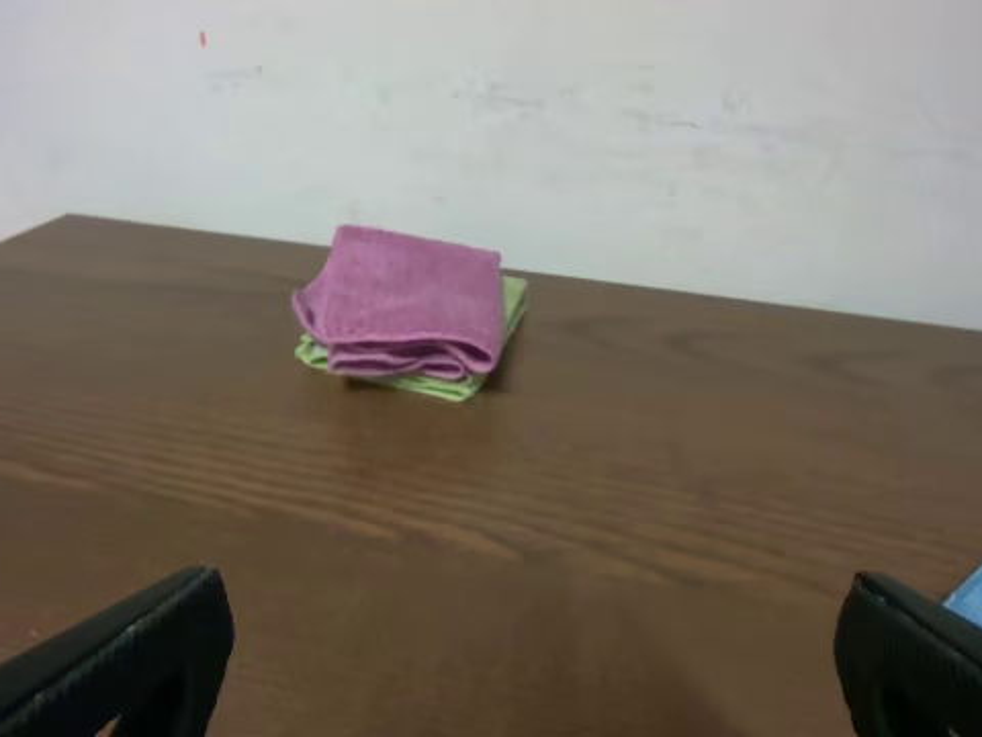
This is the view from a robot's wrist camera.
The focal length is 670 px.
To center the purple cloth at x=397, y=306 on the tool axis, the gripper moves 84 millimeters to the left and 77 millimeters down.
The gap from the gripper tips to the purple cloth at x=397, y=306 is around 345 millimeters.
